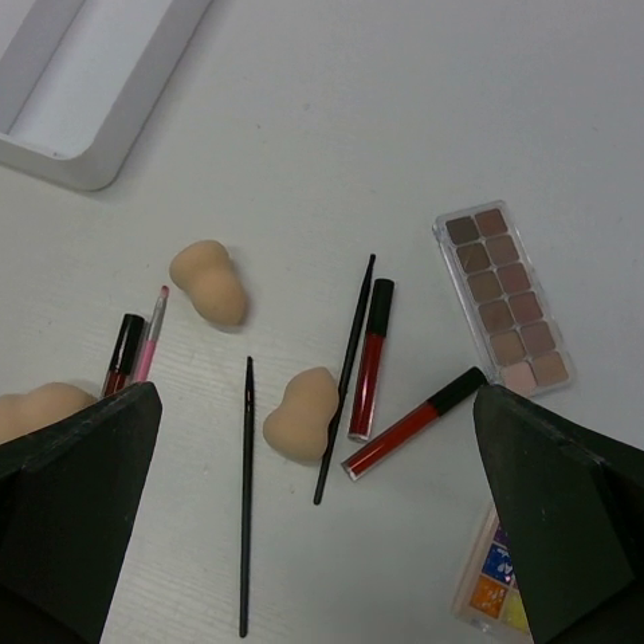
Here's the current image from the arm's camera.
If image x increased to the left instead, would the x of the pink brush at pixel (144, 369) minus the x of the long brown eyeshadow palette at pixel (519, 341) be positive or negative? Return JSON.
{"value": "positive"}
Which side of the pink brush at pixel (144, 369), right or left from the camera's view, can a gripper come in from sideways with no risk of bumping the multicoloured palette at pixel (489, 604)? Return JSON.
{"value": "left"}
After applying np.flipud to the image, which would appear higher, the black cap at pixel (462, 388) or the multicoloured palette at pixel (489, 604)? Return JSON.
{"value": "the multicoloured palette"}
